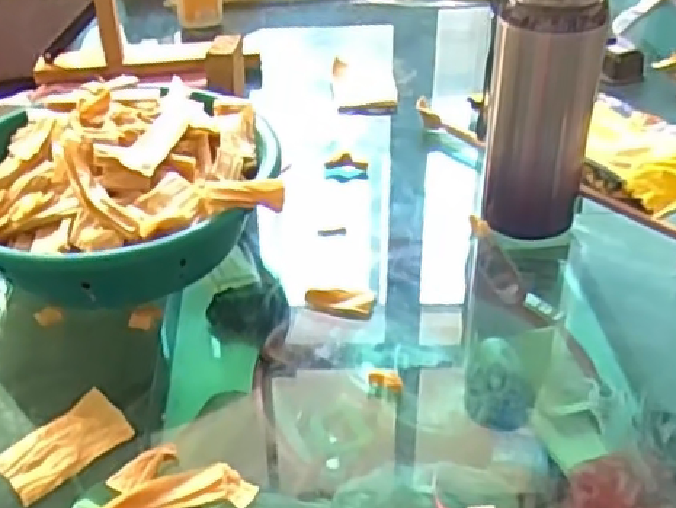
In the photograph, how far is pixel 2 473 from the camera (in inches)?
19.29

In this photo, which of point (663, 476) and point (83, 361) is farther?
point (83, 361)

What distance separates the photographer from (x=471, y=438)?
784mm

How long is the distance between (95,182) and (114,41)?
0.41 meters

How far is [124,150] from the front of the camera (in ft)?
1.97

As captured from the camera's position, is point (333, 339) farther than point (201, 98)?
Yes

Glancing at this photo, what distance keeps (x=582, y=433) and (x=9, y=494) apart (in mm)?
557

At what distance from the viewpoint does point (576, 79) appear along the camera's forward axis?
61.7cm

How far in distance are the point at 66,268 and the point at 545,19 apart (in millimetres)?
375

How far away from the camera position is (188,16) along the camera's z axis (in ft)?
3.51

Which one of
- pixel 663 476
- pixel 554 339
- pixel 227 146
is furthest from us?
pixel 554 339

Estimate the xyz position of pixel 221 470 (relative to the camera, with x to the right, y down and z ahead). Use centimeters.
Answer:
(-6.9, 12.7, 48.9)

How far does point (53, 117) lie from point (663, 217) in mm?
490

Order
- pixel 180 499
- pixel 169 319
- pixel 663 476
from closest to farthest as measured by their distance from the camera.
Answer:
pixel 180 499, pixel 663 476, pixel 169 319

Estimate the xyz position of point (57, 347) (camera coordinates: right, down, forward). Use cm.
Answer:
(-32.5, 10.8, 93.7)

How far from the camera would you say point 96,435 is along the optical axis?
513 millimetres

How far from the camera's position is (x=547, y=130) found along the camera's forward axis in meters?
0.64

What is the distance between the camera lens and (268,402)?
0.90 meters

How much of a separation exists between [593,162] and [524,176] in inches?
2.89

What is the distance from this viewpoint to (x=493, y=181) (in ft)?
2.23

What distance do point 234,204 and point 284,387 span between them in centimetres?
37.9

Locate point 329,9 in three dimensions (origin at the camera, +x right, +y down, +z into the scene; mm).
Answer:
(-14, -365, 1238)

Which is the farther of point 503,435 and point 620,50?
point 620,50
